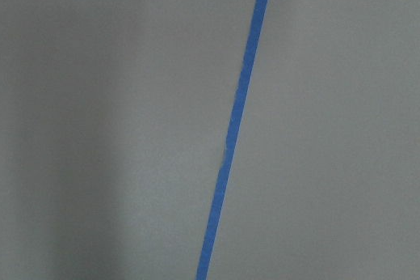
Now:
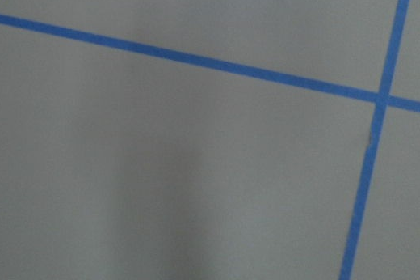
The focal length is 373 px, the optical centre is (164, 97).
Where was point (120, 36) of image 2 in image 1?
out of view
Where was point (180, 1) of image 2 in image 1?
out of view
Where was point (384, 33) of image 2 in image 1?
out of view
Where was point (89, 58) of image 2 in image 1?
out of view
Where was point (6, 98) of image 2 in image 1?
out of view
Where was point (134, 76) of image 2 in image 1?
out of view
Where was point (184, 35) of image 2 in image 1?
out of view
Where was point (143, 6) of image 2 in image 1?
out of view
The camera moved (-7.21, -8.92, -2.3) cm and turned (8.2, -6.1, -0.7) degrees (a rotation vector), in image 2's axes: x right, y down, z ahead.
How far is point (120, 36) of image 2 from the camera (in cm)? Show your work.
Match in image 1: out of view, so can't triangulate
Depth by eye ≈ 37.9 cm
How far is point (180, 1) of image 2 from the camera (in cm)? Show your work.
Match in image 1: out of view, so can't triangulate
Depth by eye ≈ 37.4 cm
